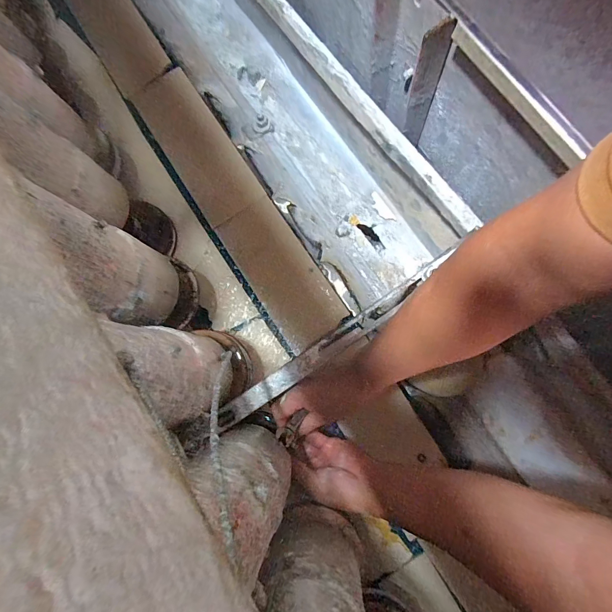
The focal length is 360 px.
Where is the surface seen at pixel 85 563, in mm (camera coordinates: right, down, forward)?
(-40, 47, 65)

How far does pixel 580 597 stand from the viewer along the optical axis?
0.850ft

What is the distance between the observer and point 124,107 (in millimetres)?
659

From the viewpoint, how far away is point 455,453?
0.54 m

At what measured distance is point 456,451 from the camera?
1.770 ft

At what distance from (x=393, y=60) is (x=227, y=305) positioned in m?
0.46

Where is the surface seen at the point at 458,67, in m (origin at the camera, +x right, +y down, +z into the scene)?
(0.192, -0.301, 0.449)

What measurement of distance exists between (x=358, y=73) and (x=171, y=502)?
2.481ft

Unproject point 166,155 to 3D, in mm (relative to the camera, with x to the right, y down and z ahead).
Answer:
(-251, -270, 640)

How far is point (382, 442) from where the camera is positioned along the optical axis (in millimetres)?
542

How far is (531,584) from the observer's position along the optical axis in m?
0.29

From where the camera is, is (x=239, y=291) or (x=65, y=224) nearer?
(x=65, y=224)

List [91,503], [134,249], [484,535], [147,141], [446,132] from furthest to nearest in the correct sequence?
[147,141] > [446,132] > [134,249] > [484,535] > [91,503]

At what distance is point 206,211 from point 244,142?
14.8cm

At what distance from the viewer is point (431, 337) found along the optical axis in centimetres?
34.4

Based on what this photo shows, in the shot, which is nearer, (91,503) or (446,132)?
(91,503)

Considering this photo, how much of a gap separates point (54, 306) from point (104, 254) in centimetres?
24.1

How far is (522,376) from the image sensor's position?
54.8 cm

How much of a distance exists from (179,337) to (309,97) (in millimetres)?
519

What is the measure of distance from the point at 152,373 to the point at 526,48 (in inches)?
71.09

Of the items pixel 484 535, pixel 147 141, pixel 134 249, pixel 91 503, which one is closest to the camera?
pixel 91 503

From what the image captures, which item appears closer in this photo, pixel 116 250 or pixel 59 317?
pixel 59 317

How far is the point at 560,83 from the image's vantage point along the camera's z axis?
137.7 cm
